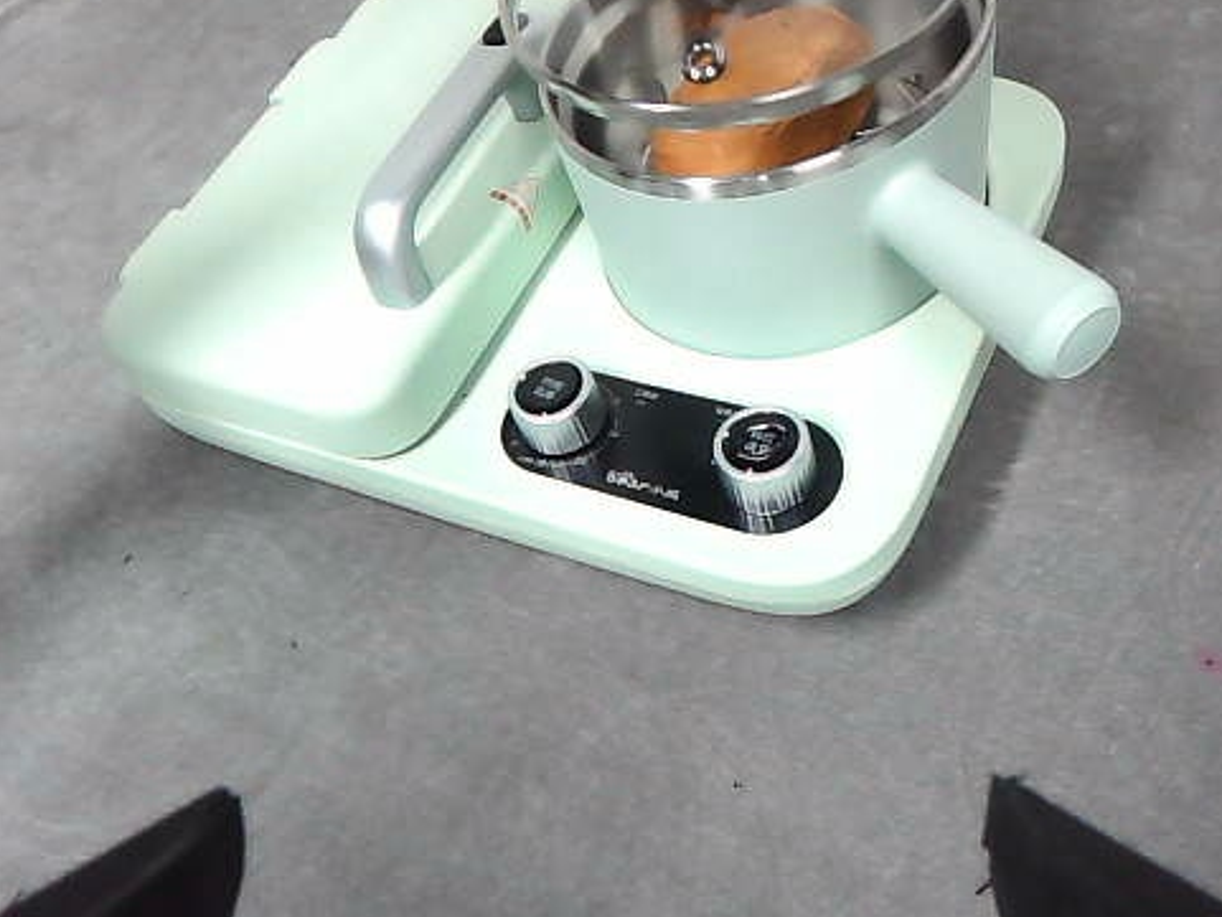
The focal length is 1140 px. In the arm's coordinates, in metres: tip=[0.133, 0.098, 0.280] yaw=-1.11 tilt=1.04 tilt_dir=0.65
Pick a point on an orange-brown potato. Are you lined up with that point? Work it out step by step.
Orange-brown potato: pixel (773, 62)
Going straight down, the gripper lands: below the image
Error right in the image ≈ 0.022 m
Error up in the image ≈ 0.310 m
Image right, in the arm's axes = (cos(yaw), sin(yaw)) = (cos(-1.11), sin(-1.11)) = (0.445, -0.896)
Image up, in the arm's axes = (-sin(yaw), cos(yaw)) = (0.896, 0.445)
Move = error right · image right + error up · image up = 0.022 · (0.445, -0.896) + 0.310 · (0.896, 0.445) = (0.288, 0.118) m
New position = tip + move = (0.133, 0.098) + (0.288, 0.118) = (0.421, 0.216) m
Length of the move = √(0.288² + 0.118²) = 0.311 m
Lined up (within 0.02 m)? 0.311 ≥ 0.02, so no
